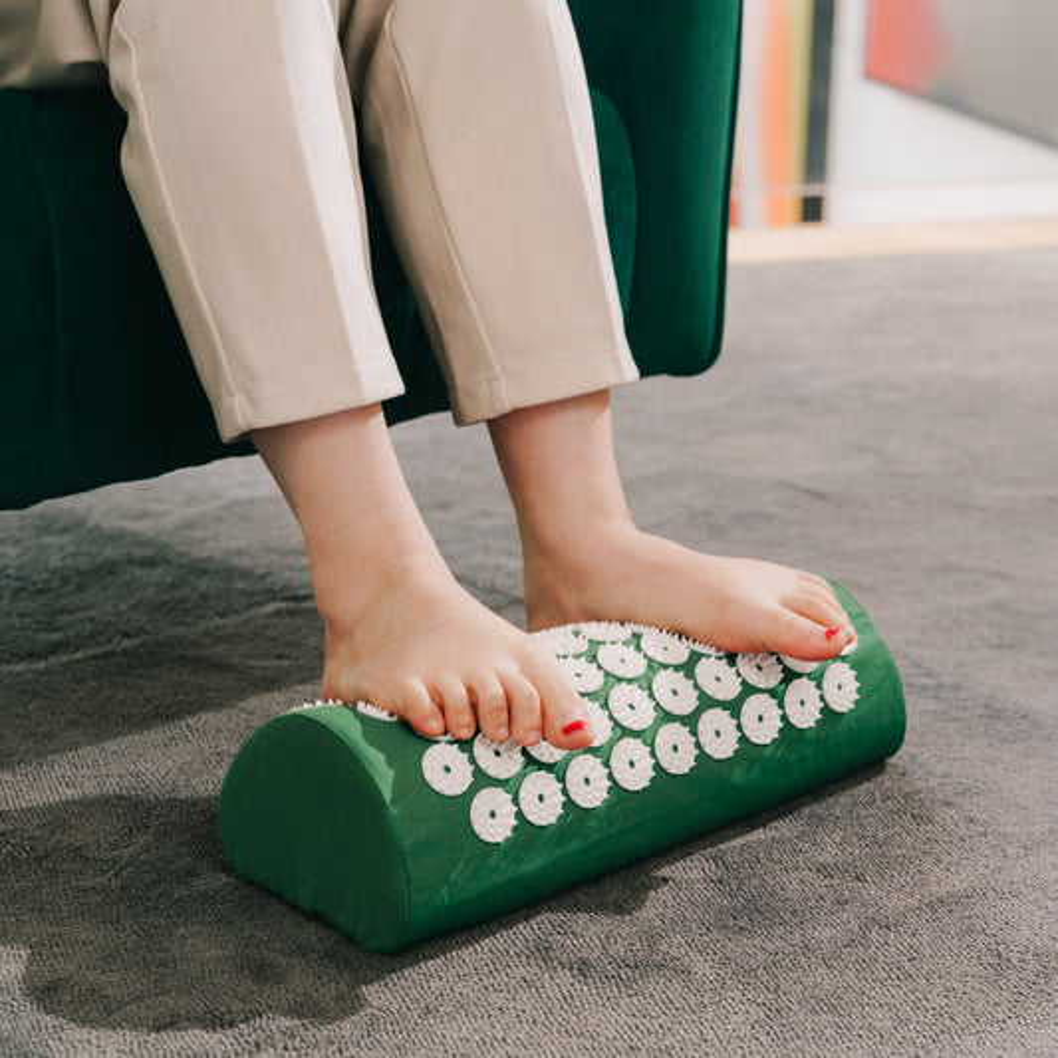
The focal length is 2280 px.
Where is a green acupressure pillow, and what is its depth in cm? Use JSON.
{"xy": [546, 802], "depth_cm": 134.5}
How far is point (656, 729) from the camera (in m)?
1.403
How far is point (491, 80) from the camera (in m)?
1.498
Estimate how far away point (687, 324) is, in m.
1.908
